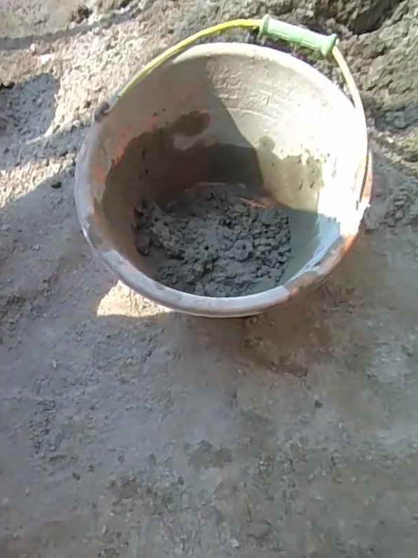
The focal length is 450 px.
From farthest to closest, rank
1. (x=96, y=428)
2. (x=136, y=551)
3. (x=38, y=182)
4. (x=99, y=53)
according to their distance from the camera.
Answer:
(x=99, y=53), (x=38, y=182), (x=96, y=428), (x=136, y=551)

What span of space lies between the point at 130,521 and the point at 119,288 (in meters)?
0.273

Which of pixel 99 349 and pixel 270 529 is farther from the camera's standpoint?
pixel 99 349

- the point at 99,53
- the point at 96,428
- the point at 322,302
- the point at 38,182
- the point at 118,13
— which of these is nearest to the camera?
the point at 96,428

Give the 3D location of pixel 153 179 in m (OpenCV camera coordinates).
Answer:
(-0.071, -0.126, 0.571)

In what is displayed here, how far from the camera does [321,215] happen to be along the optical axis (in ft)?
1.646

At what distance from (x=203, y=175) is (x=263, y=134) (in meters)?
0.106

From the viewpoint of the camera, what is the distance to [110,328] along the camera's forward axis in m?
0.570

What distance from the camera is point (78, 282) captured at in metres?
0.605

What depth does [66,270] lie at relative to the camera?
2.002ft

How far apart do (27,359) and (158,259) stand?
0.695 ft

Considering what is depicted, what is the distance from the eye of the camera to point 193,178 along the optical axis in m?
0.618

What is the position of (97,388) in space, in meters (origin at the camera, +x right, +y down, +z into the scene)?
(-0.136, 0.132, 0.536)

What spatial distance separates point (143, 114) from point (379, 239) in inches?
14.17

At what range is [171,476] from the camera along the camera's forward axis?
1.620 feet

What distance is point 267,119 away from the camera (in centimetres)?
53.3

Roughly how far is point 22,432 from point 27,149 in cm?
44.1

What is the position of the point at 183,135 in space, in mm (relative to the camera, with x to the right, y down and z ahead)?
(-33, -178, 559)

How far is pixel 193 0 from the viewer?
0.877 meters

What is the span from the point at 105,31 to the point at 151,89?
1.462ft

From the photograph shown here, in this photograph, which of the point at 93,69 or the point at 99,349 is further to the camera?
the point at 93,69

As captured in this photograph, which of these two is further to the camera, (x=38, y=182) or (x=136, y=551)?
(x=38, y=182)

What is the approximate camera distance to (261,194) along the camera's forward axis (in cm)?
63.0
